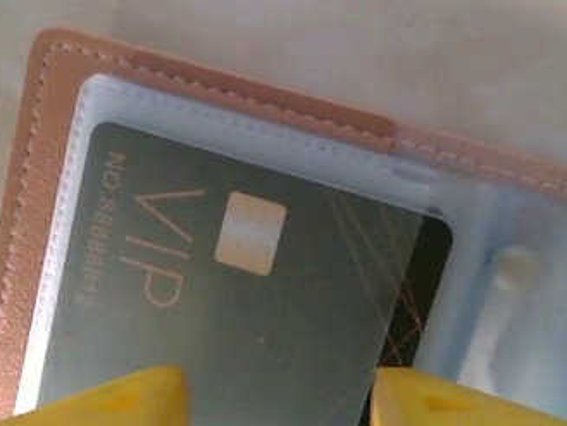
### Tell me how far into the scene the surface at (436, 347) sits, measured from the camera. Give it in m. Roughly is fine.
approximately 0.10 metres

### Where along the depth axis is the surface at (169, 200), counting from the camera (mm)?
approximately 100 millimetres

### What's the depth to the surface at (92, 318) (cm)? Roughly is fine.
approximately 11 centimetres

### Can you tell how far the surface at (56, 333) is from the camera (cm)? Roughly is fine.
approximately 11 centimetres

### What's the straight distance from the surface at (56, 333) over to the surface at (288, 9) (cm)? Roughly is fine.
approximately 6 centimetres

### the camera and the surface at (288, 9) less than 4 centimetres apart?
no

